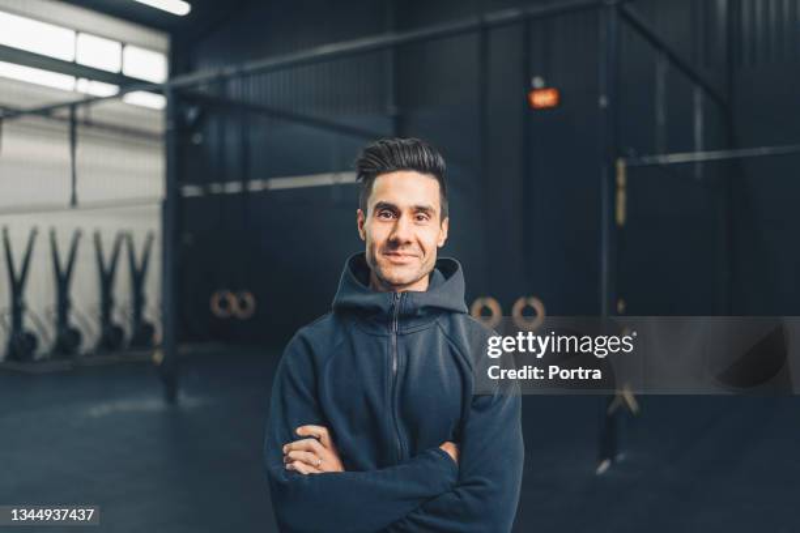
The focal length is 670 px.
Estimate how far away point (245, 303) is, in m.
8.523
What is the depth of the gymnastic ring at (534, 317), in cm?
387.5
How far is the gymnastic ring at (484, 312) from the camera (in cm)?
423.8
